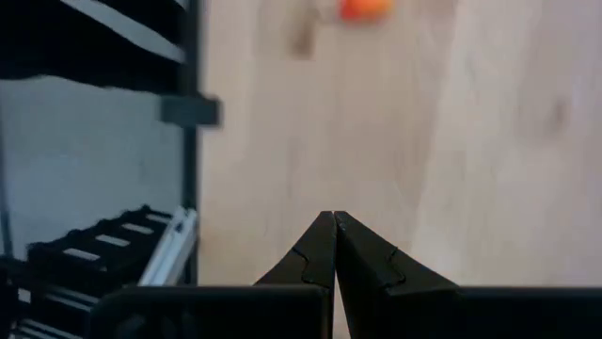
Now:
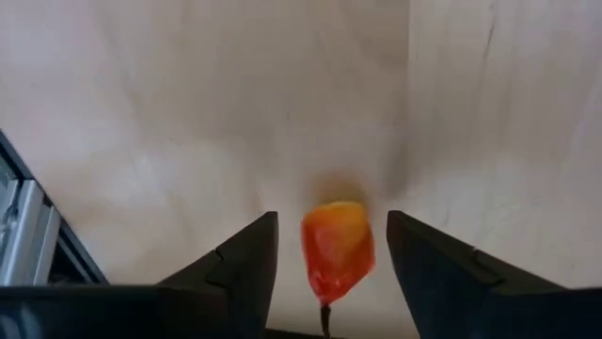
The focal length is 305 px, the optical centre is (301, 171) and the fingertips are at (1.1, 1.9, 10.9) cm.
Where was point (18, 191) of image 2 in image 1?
[185, 216]
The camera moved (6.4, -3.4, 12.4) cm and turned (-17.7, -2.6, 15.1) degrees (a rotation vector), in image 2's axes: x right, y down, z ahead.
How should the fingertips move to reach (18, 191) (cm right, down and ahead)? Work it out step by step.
In image 1: (185, 216)
Lens distortion: small
Corrected for the turn = (185, 216) rotated by (17.7, 2.6, -15.1) degrees = (205, 148)
Shift in x = 205 - 18 = 187 px
Pixels from centre = 205 - 301 = -96 px
Depth = (focal length · move right - pixels from centre · move ahead) / shift = (305 · 6.4 - (-96) · 12.4) / 187 = (1952 - (-1190.4)) / 187 = 3142.4 / 187 = 16.8 cm
Right of the camera ≈ -15.9 cm
Down from the camera ≈ 1.1 cm
From the fingertips = (right, down, depth) - fingertips = (-15.9, 1.1, 16.8) - (1.1, 1.9, 10.9) = (-17.0, -0.8, 5.9) cm
Would closing now pinch that exact spot? no
